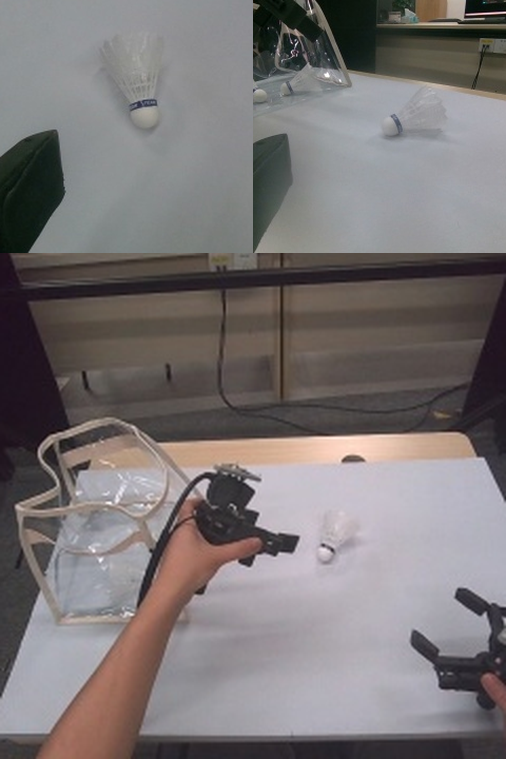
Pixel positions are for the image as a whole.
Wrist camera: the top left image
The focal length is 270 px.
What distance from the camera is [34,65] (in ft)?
0.86

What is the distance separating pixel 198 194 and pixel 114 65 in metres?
0.14

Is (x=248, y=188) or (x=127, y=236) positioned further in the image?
(x=248, y=188)

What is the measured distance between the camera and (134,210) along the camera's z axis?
218 millimetres

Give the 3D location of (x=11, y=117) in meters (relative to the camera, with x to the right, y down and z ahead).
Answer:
(-0.095, -0.007, 0.234)

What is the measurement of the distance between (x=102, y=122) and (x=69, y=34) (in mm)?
109

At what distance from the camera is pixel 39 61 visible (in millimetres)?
265

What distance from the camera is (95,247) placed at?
0.20 m

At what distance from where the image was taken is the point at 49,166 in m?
0.09

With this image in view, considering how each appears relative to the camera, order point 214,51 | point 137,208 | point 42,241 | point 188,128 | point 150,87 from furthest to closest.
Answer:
1. point 214,51
2. point 188,128
3. point 150,87
4. point 137,208
5. point 42,241

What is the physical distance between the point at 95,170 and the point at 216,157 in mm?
115

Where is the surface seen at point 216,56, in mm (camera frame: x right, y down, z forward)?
(108, -84, 318)

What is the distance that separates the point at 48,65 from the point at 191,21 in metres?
0.19

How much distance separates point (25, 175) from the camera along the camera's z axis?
0.07 meters

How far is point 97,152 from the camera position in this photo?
23.4cm

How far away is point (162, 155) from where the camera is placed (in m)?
0.24

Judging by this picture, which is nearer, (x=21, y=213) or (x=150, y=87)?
(x=21, y=213)
